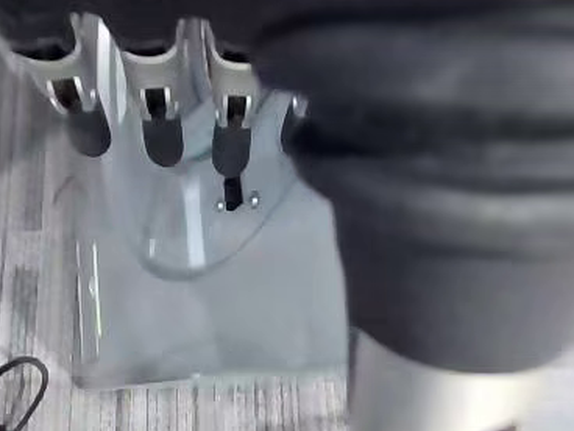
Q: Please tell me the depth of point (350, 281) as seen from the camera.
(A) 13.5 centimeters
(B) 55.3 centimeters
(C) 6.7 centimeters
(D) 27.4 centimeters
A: (C)
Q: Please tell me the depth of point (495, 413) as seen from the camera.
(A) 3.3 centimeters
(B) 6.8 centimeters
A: (B)
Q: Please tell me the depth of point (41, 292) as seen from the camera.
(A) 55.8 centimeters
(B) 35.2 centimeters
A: (A)
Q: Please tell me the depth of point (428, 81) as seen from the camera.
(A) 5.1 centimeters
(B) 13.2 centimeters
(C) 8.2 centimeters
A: (A)
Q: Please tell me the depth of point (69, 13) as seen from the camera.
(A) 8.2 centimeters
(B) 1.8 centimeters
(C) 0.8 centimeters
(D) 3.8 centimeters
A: (A)
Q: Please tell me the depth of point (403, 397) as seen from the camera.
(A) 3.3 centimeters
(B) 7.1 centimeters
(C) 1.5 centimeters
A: (B)
